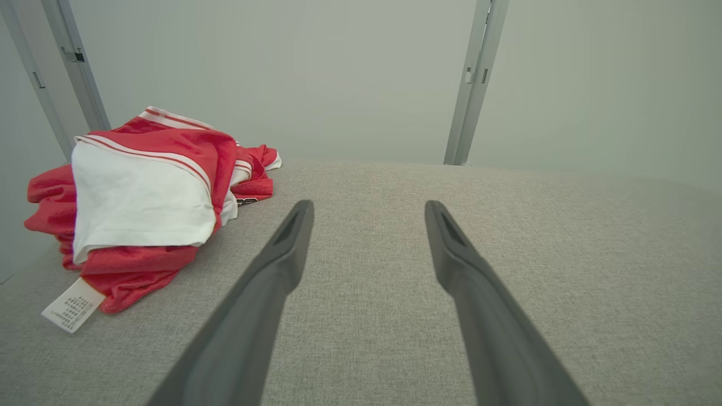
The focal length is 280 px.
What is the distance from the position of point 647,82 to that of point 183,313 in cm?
99.0

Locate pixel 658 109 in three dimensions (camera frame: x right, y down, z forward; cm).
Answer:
(75.3, -21.3, 65.2)

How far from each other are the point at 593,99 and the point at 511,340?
83.6 cm

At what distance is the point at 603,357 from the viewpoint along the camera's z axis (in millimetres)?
193

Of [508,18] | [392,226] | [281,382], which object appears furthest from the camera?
[508,18]

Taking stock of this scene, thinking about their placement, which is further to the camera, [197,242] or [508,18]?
[508,18]

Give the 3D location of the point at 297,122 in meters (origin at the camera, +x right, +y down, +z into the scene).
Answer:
(-0.156, -0.182, 0.699)

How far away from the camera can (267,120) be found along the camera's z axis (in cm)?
69.6

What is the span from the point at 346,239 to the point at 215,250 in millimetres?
127

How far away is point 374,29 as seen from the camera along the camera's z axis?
1.947 feet

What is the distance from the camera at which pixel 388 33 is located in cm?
59.9

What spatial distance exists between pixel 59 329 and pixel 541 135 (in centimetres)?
89.6

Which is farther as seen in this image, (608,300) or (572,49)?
(572,49)

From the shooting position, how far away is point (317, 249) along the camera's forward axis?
272 millimetres

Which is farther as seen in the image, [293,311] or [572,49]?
[572,49]

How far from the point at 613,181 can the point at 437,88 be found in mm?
396

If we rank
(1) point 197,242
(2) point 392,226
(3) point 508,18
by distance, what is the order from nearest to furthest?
(1) point 197,242
(2) point 392,226
(3) point 508,18

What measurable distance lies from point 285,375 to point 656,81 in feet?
3.153

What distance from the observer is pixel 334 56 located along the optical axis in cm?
62.2

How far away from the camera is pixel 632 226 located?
332 millimetres

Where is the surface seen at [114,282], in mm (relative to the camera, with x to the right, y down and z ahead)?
(-192, 70, 210)

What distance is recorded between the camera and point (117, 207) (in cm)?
21.2

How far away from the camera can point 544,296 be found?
233 mm
